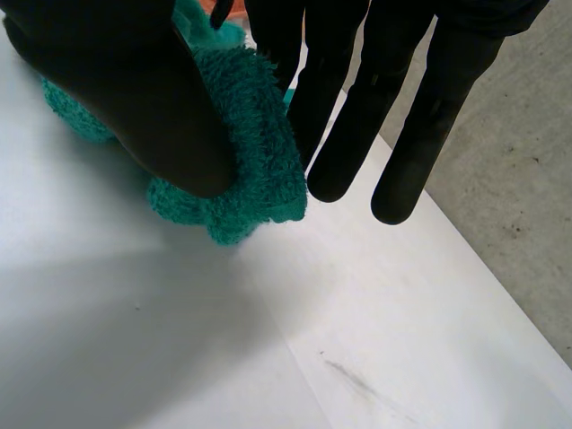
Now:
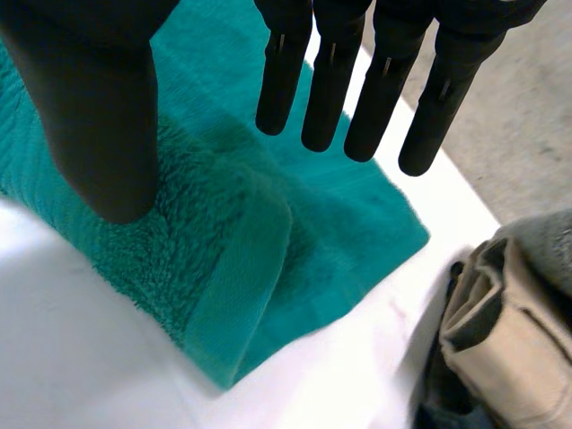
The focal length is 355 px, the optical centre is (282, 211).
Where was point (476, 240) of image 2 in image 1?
out of view
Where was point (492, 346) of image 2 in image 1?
out of view
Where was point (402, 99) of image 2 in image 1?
[482, 262]
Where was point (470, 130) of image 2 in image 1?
[553, 299]
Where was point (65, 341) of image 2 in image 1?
out of view
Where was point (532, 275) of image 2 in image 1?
out of view
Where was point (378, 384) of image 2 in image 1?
out of view
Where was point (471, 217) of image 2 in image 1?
out of view
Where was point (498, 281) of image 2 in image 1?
out of view
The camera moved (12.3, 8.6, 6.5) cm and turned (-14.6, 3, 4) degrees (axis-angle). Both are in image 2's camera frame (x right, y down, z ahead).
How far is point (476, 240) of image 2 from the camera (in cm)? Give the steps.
In image 1: out of view, so can't triangulate
Depth ~ 41.8 cm
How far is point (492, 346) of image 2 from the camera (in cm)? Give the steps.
In image 1: out of view, so can't triangulate
Depth ~ 15.8 cm
